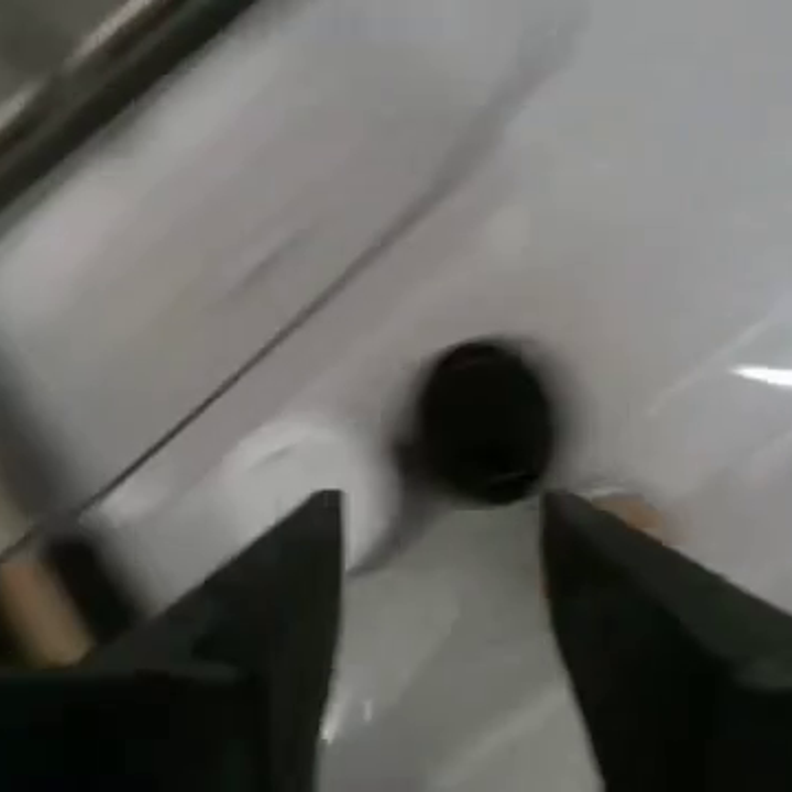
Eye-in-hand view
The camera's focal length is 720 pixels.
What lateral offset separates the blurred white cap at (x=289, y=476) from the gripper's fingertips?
Left 5.2 cm
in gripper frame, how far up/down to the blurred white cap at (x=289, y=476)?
Down 7.7 cm
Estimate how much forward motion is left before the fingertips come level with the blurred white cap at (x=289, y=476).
17.6 cm
